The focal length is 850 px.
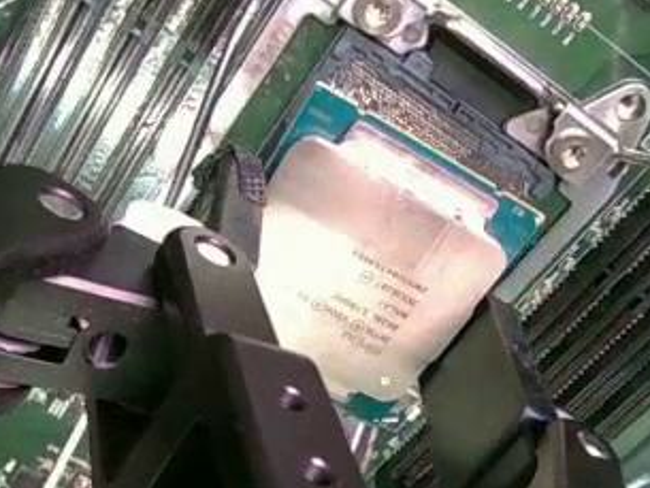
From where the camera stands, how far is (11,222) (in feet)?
0.326

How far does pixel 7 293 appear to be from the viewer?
0.322 feet

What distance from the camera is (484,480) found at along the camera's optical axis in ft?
0.435

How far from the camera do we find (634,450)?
20.3 centimetres

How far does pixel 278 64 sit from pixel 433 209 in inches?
1.69

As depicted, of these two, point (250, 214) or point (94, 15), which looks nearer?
point (250, 214)

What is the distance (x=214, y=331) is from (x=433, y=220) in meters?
0.061

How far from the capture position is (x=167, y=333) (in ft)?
0.351

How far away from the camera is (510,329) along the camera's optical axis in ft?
0.497

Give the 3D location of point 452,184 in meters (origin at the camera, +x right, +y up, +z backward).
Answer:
(0.022, 0.010, -0.151)

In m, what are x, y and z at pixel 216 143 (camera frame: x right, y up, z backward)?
(-0.022, 0.020, -0.170)

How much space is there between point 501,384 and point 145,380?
0.199 ft

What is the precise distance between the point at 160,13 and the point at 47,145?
0.116 ft

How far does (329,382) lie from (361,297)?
2.0 cm

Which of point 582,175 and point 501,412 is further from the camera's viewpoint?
point 582,175

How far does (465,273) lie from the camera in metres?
0.153

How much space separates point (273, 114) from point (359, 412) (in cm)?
6.1

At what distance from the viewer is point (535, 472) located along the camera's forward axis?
0.120m

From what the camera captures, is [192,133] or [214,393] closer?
[214,393]

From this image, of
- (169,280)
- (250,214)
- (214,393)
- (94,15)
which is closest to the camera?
(214,393)

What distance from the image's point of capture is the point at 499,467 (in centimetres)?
13.0

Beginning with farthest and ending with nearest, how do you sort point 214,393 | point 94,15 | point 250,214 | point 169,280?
1. point 94,15
2. point 250,214
3. point 169,280
4. point 214,393

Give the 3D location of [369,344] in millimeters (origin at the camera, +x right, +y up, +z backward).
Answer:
(8, -19, -158)
